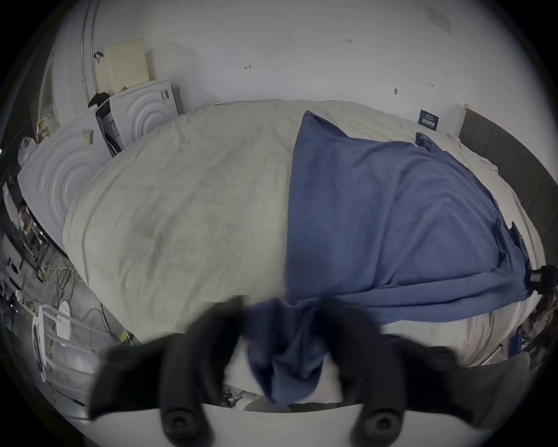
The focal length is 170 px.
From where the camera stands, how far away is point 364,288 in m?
0.135

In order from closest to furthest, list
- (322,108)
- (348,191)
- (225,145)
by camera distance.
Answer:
(348,191)
(225,145)
(322,108)

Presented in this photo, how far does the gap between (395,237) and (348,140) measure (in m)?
0.232

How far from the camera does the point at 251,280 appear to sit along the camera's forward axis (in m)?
0.144

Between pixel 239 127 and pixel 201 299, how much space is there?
442 millimetres

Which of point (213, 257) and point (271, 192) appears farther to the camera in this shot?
point (271, 192)

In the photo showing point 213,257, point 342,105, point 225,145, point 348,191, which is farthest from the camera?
point 342,105

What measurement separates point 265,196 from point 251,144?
0.171 m

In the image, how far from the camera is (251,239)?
0.171 m

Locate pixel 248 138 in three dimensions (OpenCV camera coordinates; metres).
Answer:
(-0.069, -0.191, 0.337)

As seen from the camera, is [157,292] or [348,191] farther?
[348,191]

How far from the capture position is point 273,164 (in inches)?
10.19

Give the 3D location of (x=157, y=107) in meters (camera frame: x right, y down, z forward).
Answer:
(-0.836, -0.801, 0.742)

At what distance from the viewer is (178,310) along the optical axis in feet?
0.422

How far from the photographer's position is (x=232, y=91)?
35.62 inches

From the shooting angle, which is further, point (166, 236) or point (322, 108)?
point (322, 108)

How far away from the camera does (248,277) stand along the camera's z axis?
146mm

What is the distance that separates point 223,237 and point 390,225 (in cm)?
19.3

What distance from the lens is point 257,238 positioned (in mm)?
171

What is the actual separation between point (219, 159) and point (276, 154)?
10.9cm

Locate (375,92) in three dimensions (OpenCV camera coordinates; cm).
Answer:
(61.6, -83.7, 71.6)

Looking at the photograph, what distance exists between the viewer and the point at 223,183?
0.772 feet

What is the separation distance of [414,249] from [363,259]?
6.5cm
